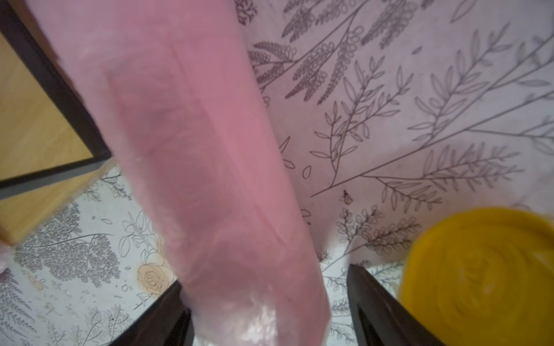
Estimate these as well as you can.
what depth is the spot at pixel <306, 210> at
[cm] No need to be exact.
Approximately 10 cm
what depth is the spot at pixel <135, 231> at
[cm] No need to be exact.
Approximately 13 cm
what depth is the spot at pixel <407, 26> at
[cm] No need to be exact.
Approximately 7 cm
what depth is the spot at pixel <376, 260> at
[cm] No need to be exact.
Approximately 10 cm
